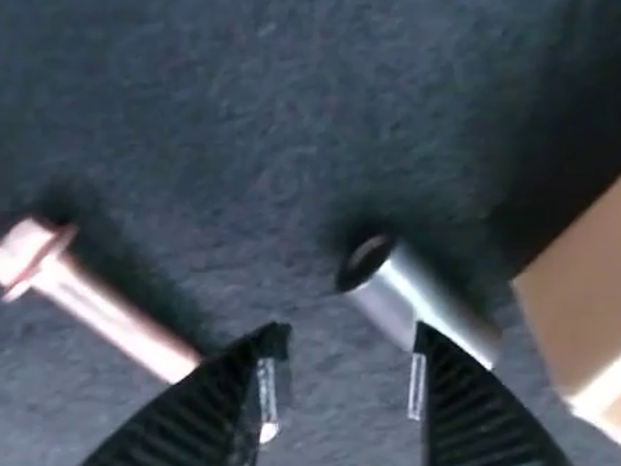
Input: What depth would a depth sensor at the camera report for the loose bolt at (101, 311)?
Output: 0.158 m
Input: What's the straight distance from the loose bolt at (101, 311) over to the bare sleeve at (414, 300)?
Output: 0.078 m
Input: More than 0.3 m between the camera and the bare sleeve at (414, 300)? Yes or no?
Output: No
